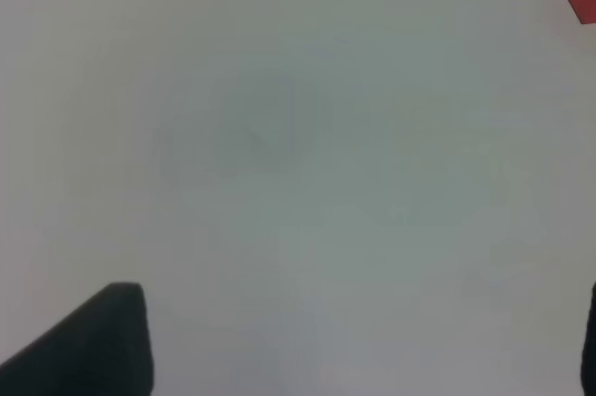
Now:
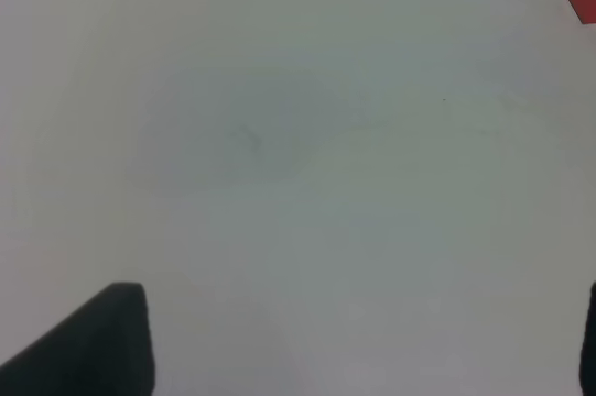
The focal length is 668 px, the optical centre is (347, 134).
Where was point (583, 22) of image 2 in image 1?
[582, 22]
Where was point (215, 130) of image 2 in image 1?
[214, 131]
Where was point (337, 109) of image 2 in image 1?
[337, 109]
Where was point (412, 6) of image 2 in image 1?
[411, 6]
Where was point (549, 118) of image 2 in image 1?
[548, 118]
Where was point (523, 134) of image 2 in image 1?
[523, 134]
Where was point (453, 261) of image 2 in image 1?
[453, 261]
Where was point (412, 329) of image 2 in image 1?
[412, 330]
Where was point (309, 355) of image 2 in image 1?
[309, 357]
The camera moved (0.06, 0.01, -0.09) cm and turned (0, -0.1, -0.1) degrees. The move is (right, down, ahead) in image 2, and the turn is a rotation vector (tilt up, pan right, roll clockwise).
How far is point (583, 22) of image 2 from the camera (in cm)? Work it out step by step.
In image 1: (582, 22)
Lens distortion: small
Without the rotation = (582, 22) rotated by (0, 0.1, 0.1) degrees = (584, 22)
Parallax in x = 584 − 583 = 1 px, too small to triangulate
Estimated depth ≈ 48.1 cm
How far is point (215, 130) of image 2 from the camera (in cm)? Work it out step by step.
In image 1: (214, 131)
Lens distortion: small
Without the rotation = (214, 131) rotated by (0, 0.1, 0.1) degrees = (215, 131)
Parallax in y = 131 − 130 = 1 px, too small to triangulate
Estimated depth ≈ 40.7 cm
